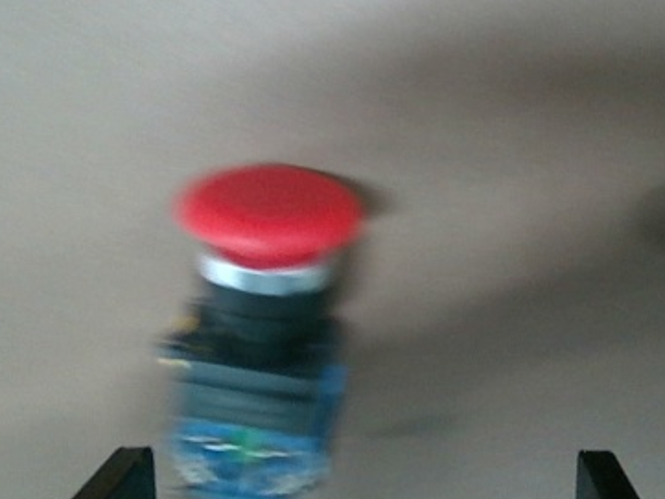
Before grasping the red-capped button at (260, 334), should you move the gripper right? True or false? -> False.
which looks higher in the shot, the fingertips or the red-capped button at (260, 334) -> The red-capped button at (260, 334).
